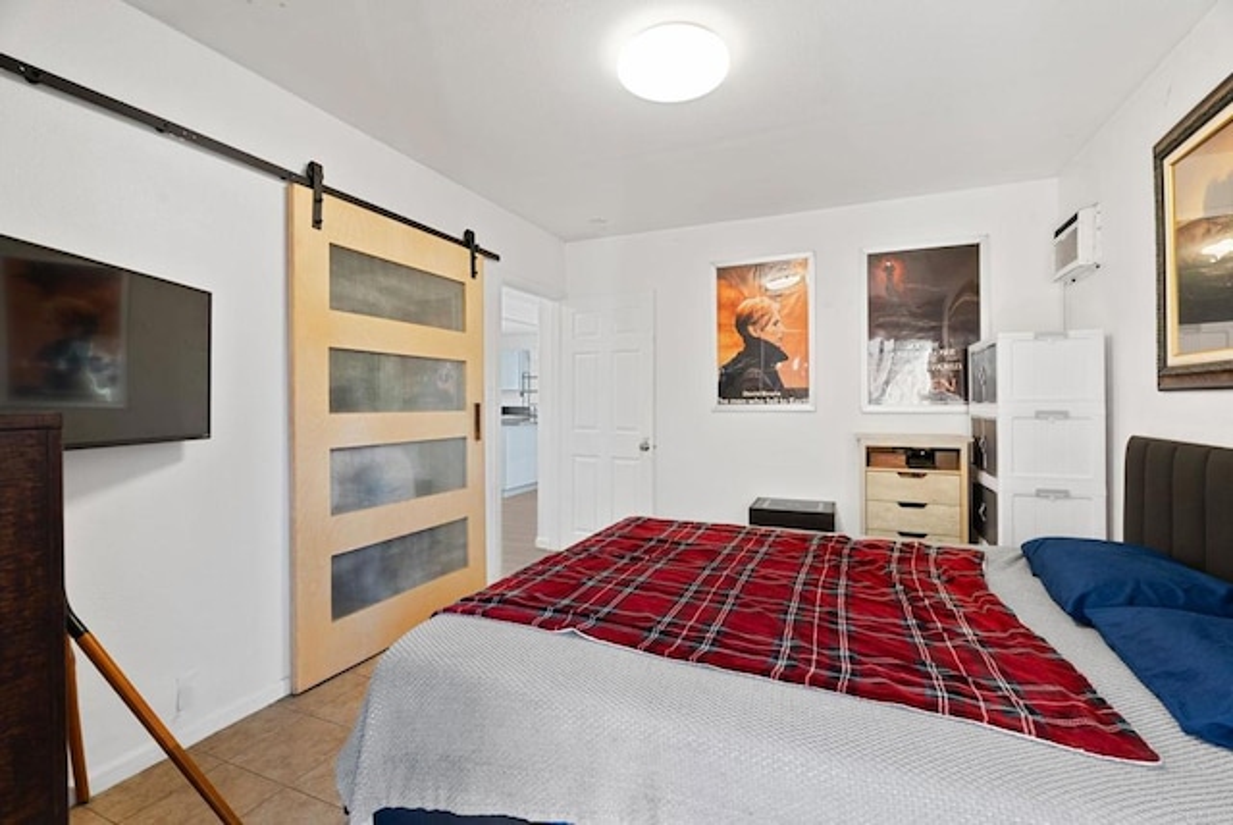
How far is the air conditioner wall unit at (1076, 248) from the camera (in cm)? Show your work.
Endpoints: (1076, 211), (1078, 278)
Actual span ≈ 34.0 cm
Span in the image = √((1078 − 1076)² + (278 − 211)²) = 67 px
Focal length ≈ 570 px
Distance = focal length × actual span / span in the image = 570 × 34.0 / 67 = 289.3 cm
